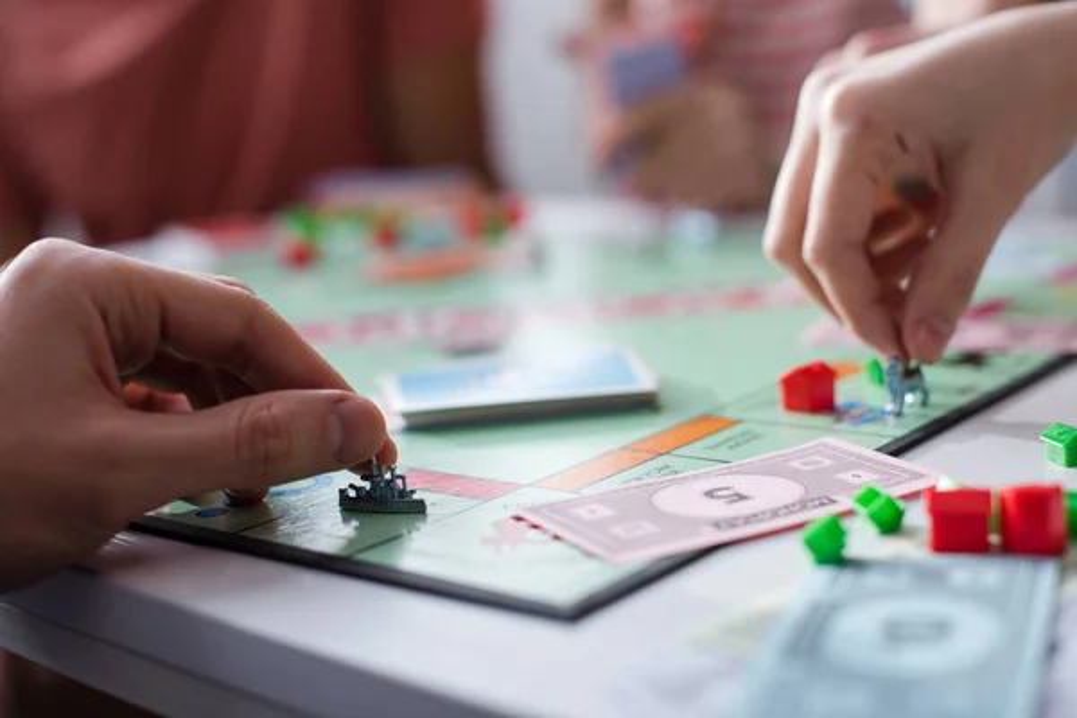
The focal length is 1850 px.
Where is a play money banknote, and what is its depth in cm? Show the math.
Pixel: (724, 499)
Edge pixels: (523, 517), (939, 474)
Size in the image = √((939 - 523)² + (517 - 474)²) = 418 px
Real size ≈ 10.1 cm
Depth = focal length × real size / size in the image = 1850 × 10.1 / 418 = 44.7 cm
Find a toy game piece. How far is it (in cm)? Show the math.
Pixel: (381, 494)
Edge pixels: (340, 490), (424, 501)
Size in the image = √((424 - 340)² + (501 - 490)²) = 85 px
Real size ≈ 2.1 cm
Depth = focal length × real size / size in the image = 1850 × 2.1 / 85 = 45.7 cm
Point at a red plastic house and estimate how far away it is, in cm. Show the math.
Pixel: (959, 519)
Edge pixels: (925, 490), (989, 550)
Size in the image = √((989 - 925)² + (550 - 490)²) = 88 px
Real size ≈ 1.9 cm
Depth = focal length × real size / size in the image = 1850 × 1.9 / 88 = 39.9 cm
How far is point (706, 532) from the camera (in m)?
0.429
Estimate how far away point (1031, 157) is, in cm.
52.1
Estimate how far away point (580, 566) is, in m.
0.415
